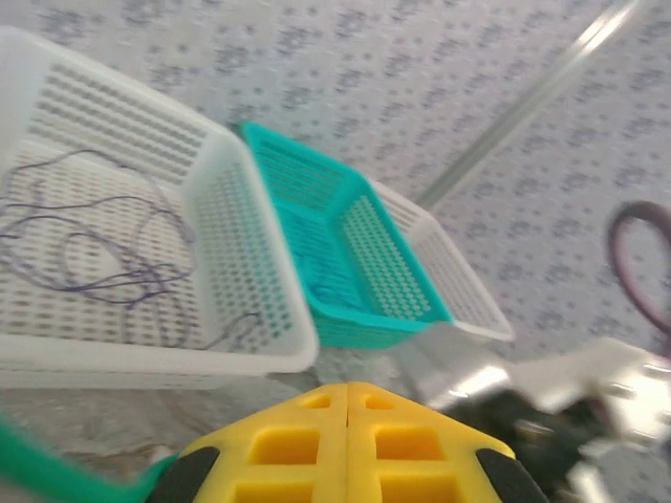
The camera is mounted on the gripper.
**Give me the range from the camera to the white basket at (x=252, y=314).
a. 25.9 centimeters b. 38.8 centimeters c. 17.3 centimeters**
b. 38.8 centimeters

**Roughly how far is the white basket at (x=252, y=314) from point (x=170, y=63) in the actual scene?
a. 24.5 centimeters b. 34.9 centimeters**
b. 34.9 centimeters

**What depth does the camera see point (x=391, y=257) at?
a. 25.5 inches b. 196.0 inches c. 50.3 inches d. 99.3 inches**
a. 25.5 inches

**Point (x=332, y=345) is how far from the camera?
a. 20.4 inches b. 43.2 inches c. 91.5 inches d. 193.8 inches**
a. 20.4 inches

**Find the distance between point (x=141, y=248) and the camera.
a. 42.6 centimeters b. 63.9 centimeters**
a. 42.6 centimeters

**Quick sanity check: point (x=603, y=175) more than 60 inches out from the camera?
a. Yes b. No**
b. No

